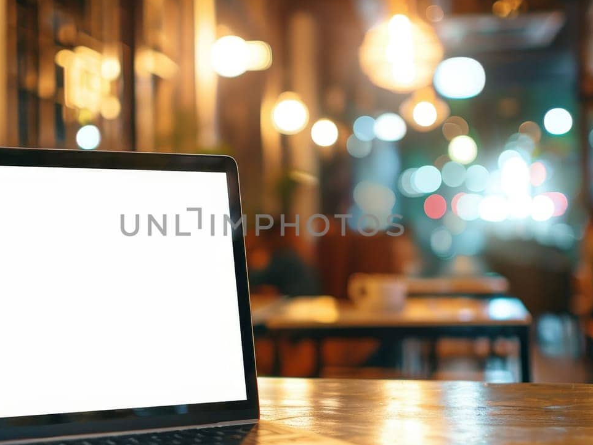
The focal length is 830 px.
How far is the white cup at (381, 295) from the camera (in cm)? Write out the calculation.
Endpoints: (348, 292), (407, 293)
Real size ≈ 22.6 cm
Size in the image = √((407 − 348)² + (293 − 292)²) = 59 px
Depth = focal length × real size / size in the image = 830 × 22.6 / 59 = 317.9 cm
